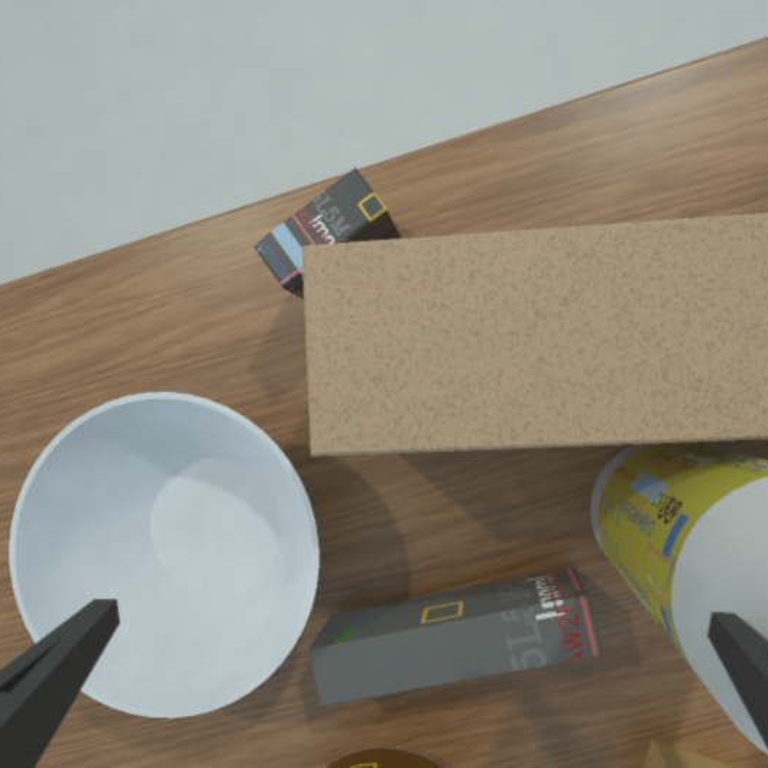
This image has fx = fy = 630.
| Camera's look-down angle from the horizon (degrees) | 81 deg |
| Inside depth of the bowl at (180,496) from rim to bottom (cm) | 4 cm |
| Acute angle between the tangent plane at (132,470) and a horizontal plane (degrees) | 57 deg |
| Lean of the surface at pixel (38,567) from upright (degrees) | 23 deg |
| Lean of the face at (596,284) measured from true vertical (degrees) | 90 deg |
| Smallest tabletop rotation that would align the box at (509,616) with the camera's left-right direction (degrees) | 13 deg |
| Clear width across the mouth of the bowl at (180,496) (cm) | 10 cm |
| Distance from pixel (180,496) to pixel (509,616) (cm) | 13 cm |
